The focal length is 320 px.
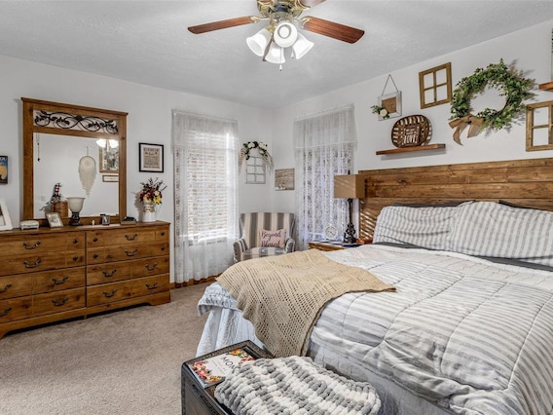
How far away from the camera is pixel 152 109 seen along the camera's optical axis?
391 cm

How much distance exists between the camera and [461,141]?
3.04 meters

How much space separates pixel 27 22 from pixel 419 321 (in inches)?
129

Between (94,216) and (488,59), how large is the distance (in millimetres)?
4151

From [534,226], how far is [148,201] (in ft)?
11.7

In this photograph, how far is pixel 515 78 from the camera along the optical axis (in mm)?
2693

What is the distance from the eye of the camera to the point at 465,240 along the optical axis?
8.14ft

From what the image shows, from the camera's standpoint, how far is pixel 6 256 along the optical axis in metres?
2.61

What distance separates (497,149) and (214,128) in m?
3.23

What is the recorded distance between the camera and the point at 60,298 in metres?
2.87

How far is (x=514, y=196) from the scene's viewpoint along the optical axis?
2.71 m

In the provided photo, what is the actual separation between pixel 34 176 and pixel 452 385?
12.3 feet

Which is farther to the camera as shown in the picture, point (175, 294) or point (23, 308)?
point (175, 294)

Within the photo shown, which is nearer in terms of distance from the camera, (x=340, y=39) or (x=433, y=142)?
(x=340, y=39)

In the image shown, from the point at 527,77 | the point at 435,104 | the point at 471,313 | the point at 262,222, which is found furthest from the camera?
the point at 262,222

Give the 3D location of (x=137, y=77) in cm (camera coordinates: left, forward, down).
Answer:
(158, 356, -147)

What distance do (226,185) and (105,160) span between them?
5.22 ft

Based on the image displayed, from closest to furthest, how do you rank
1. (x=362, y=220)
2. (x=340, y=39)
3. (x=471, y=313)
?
(x=471, y=313)
(x=340, y=39)
(x=362, y=220)

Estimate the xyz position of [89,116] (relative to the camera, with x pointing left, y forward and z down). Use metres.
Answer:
(2.06, 3.42, -1.00)

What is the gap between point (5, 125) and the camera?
117 inches

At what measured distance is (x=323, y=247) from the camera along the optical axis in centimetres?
362

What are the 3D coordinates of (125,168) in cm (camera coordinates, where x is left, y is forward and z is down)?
(177, 366, -46)

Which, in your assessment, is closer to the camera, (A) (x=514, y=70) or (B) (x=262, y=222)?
(A) (x=514, y=70)
